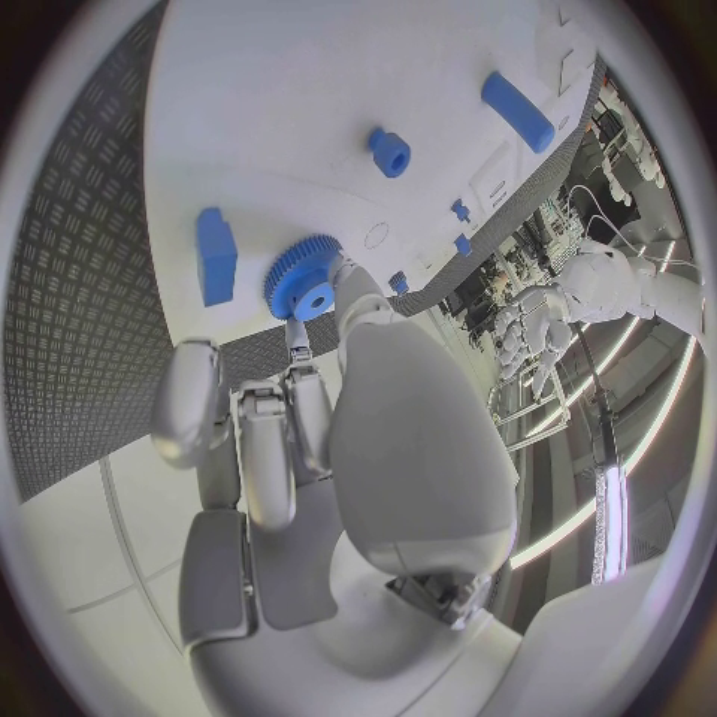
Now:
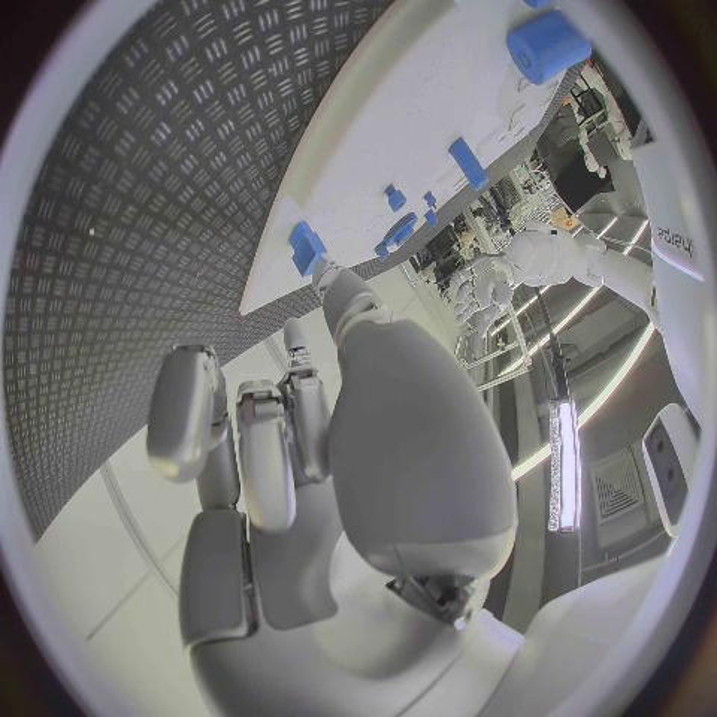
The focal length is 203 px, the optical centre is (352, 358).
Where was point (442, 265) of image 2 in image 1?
[474, 312]
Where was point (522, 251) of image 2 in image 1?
[580, 278]
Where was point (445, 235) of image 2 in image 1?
[476, 279]
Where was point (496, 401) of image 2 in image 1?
[529, 463]
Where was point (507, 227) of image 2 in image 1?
[545, 265]
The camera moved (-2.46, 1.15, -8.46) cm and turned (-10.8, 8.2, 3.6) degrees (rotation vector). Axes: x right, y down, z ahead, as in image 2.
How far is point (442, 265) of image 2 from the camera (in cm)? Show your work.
Match in image 1: (474, 312)
Lens distortion: too large to triangulate
Depth by eye ≈ 173.6 cm
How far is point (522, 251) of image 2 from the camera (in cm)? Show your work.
Match in image 1: (580, 278)
Lens distortion: too large to triangulate
Depth by eye ≈ 27.7 cm
